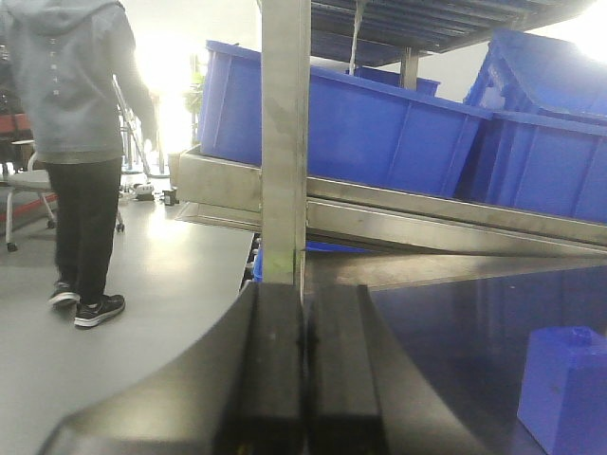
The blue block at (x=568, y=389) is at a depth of 28 centimetres.
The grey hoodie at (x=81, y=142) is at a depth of 163 centimetres.
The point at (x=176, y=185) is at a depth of 66 centimetres.
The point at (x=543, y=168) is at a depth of 74 centimetres.
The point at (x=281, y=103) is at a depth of 61 centimetres.
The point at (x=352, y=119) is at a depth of 74 centimetres.
